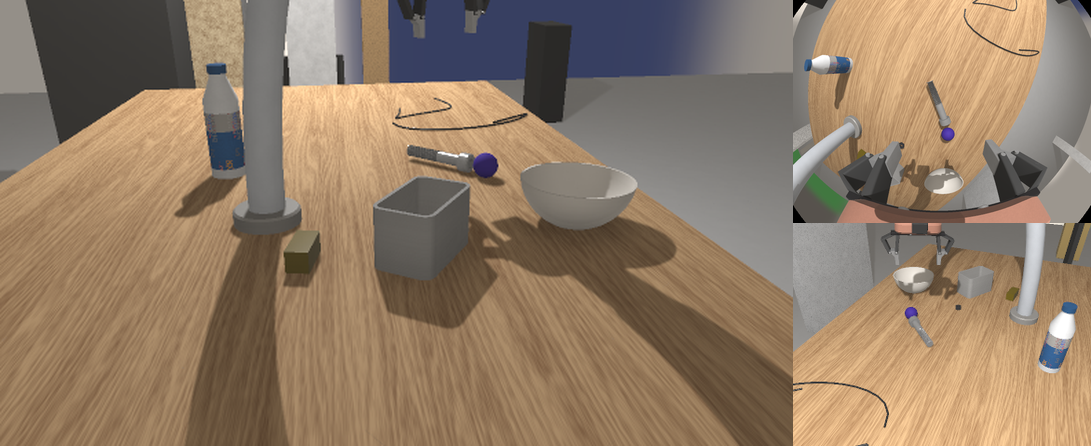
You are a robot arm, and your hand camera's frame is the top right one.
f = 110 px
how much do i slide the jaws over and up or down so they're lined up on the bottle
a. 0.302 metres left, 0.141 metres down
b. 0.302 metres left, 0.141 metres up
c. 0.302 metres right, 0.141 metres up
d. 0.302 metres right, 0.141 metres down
b. 0.302 metres left, 0.141 metres up
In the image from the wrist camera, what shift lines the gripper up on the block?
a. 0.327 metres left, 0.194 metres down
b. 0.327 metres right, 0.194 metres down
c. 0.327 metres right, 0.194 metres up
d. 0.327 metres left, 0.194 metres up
a. 0.327 metres left, 0.194 metres down
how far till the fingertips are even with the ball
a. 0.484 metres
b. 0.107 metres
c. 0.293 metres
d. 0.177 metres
d. 0.177 metres
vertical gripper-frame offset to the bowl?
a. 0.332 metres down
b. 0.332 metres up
a. 0.332 metres down
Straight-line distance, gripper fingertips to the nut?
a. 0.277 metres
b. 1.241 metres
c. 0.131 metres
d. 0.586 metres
a. 0.277 metres
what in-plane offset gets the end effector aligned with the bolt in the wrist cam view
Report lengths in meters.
0.006 metres left, 0.002 metres up
